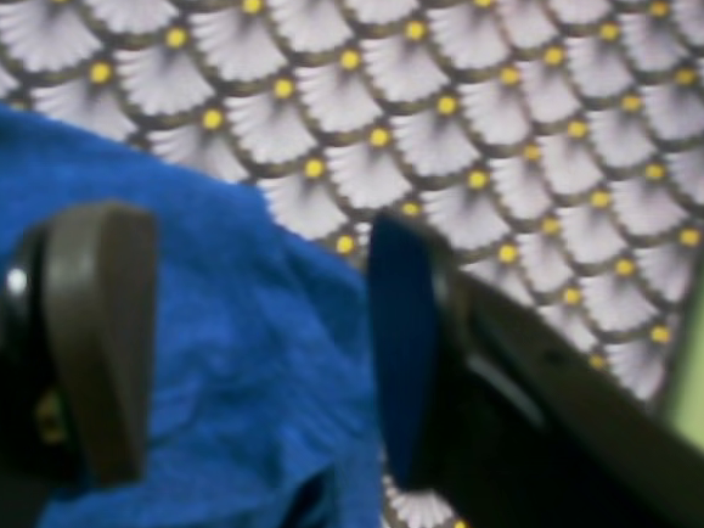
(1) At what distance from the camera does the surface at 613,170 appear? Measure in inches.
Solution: 11in
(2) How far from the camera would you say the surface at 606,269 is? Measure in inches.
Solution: 11in
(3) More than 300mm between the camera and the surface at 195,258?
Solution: Nope
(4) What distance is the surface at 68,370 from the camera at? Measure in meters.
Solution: 0.08m
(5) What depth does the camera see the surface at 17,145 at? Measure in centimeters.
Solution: 19cm
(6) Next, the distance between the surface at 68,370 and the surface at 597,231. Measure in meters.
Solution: 0.23m
